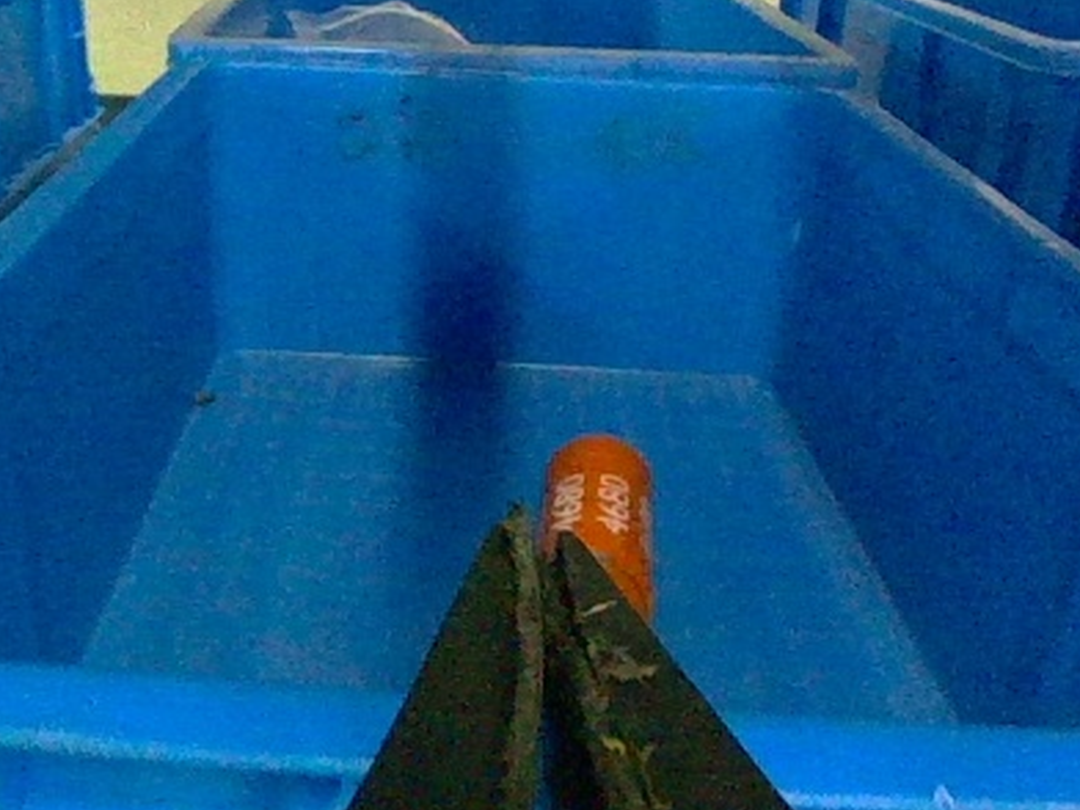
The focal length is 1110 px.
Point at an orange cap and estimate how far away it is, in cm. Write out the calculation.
Position in the image: (601, 505)
Edges: (546, 527), (651, 527)
Span in the image = 651 − 546 = 105 px
True span ≈ 3.7 cm
Distance from the camera = focal length × true span / span in the image = 1110 × 3.7 / 105 = 39.1 cm
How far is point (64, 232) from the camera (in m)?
0.337
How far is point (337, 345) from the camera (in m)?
0.578
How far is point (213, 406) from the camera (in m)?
0.538
